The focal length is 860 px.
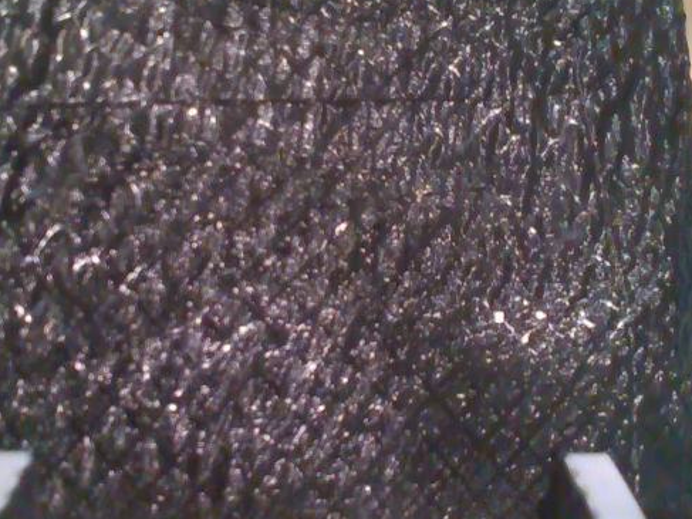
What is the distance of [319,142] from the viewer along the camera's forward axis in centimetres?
20.5

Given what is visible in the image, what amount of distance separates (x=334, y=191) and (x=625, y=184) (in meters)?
0.087

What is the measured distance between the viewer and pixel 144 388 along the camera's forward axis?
0.180 meters

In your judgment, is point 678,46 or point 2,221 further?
point 678,46

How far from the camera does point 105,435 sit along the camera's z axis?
0.580 feet

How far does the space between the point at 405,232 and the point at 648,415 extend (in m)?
0.080

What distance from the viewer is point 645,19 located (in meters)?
0.263

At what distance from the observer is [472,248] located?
0.214 meters

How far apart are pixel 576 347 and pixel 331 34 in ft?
0.324

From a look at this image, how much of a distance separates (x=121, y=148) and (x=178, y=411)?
5.8 cm

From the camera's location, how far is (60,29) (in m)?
0.189

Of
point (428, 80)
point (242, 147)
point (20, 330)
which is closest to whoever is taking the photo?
point (20, 330)

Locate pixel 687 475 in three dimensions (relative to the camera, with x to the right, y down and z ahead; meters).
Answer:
(0.089, 0.056, 0.233)

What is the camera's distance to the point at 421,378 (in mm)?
202

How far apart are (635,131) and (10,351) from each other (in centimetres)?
17.5

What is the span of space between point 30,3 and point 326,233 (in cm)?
8.3

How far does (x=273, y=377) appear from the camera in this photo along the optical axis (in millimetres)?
190

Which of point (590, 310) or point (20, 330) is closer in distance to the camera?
point (20, 330)

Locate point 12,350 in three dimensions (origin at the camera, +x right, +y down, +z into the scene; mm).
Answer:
(-67, 18, 172)

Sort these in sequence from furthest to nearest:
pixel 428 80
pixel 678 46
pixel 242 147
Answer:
pixel 678 46 > pixel 428 80 > pixel 242 147

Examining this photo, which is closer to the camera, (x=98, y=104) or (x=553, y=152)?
(x=98, y=104)

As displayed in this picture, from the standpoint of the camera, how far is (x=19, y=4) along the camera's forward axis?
0.615 ft

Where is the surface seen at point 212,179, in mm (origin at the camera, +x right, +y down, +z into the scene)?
(-30, -18, 193)
